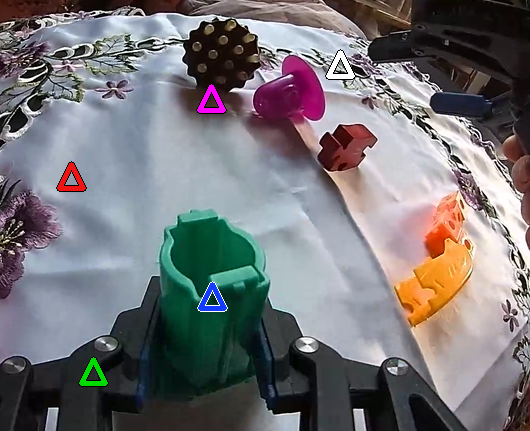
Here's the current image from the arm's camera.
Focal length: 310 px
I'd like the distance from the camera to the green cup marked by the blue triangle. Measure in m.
Approx. 0.072 meters.
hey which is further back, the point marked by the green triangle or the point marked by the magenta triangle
The point marked by the magenta triangle.
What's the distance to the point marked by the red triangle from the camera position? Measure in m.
Approx. 0.141 meters.
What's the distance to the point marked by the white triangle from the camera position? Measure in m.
Approx. 0.367 meters.
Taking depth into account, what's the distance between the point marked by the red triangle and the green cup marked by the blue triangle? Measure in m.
Approx. 0.121 meters.
